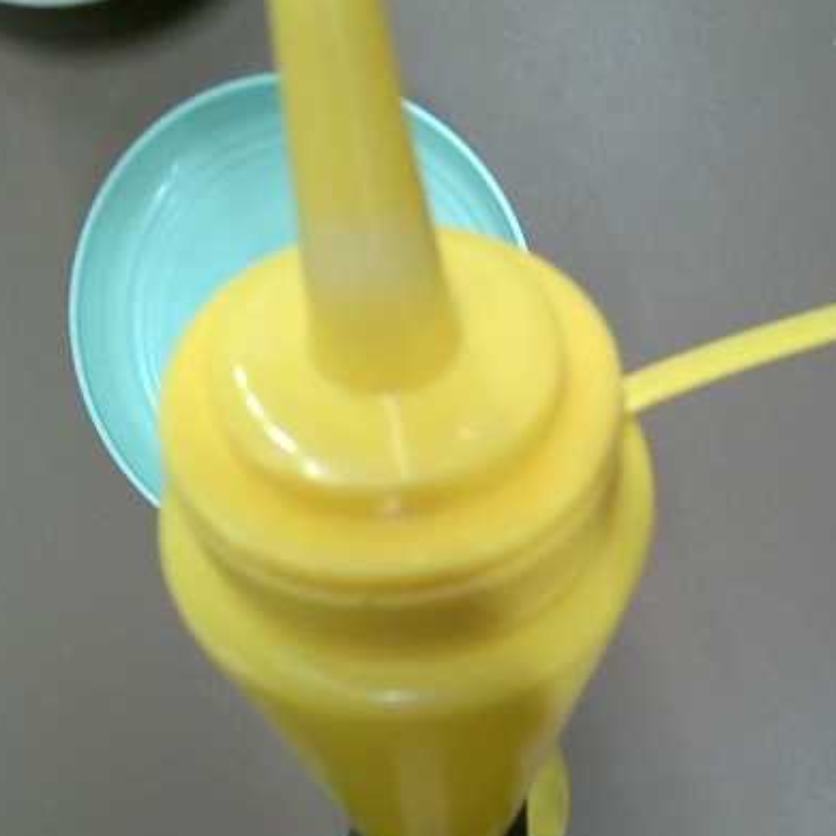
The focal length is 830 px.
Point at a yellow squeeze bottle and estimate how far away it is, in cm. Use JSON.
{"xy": [406, 509], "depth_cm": 7.2}
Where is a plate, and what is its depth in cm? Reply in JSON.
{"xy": [196, 202], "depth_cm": 35.3}
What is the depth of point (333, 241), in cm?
6.4
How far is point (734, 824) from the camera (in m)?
0.381
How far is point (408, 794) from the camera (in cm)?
9.6
